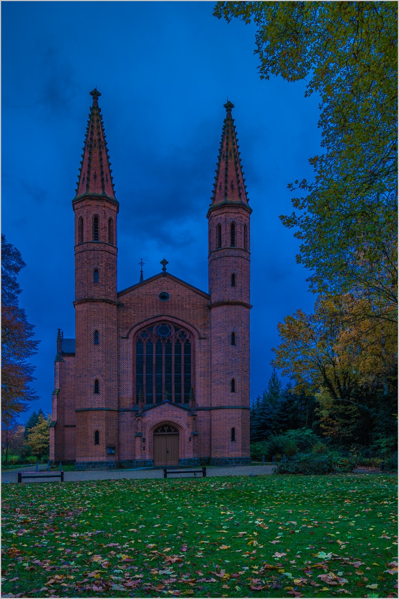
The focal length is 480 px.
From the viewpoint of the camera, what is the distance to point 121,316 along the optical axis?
104 ft

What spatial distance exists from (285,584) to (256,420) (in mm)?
36107

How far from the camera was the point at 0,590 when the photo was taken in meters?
5.93

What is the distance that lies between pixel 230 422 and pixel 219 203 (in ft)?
47.5

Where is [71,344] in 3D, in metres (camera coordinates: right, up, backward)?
(-10.56, -3.72, -39.88)

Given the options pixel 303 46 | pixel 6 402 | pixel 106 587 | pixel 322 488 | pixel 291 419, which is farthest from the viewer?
pixel 291 419

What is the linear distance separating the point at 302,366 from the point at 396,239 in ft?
85.7

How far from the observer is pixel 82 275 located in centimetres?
3120

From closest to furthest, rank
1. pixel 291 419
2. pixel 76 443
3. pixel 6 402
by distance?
1. pixel 6 402
2. pixel 76 443
3. pixel 291 419

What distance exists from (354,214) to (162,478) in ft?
55.9

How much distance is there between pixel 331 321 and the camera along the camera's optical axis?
24641 millimetres

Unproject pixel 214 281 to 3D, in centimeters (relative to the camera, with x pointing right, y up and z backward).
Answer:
(98, 120, -3228)

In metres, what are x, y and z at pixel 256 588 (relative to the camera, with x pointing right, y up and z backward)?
(0.73, -3.68, -6.16)

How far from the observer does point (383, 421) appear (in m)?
27.5

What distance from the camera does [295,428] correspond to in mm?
41031

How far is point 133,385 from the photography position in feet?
102

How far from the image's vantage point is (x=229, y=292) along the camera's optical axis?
104 feet

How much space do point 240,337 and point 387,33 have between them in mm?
25106

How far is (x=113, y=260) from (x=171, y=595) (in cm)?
2730

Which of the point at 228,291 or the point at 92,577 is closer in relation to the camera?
the point at 92,577

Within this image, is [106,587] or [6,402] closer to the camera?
[106,587]

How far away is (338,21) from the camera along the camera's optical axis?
707 cm

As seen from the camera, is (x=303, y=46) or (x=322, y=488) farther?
(x=322, y=488)
